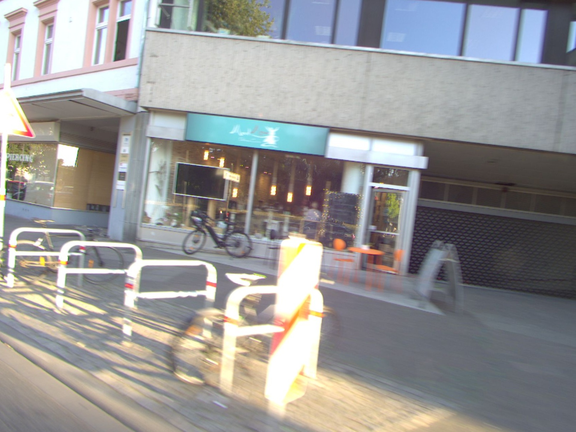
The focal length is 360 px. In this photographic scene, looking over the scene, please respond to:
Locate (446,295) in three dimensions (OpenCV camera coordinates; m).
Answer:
(3.44, 1.65, 7.50)

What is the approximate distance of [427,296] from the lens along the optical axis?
6.14m

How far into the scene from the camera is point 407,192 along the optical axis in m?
9.12

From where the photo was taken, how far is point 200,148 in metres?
11.4

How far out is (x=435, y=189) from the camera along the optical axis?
1310cm

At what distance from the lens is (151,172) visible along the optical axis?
34.0ft

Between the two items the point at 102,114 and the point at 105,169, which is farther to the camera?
the point at 105,169

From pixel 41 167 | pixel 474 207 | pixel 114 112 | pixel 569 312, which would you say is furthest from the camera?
pixel 41 167

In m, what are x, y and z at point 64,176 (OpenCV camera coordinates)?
(-7.89, -1.35, 13.05)

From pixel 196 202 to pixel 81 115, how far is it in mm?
4661

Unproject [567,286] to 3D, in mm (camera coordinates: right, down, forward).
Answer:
(11006, 2651, 13382)

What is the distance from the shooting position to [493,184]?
11.4 m

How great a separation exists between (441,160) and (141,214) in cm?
864

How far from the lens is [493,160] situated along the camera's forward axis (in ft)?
31.7

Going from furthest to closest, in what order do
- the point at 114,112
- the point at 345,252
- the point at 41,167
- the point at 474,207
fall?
the point at 41,167, the point at 474,207, the point at 114,112, the point at 345,252

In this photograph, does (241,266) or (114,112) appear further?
(114,112)

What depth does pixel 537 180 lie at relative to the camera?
10694 millimetres

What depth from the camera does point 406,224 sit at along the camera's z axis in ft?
29.8

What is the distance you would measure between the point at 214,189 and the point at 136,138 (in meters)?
2.70

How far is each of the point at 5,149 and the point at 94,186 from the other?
532 inches

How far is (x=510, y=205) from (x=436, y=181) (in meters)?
2.51

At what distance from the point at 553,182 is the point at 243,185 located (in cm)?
1016

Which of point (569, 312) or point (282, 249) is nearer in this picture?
point (569, 312)
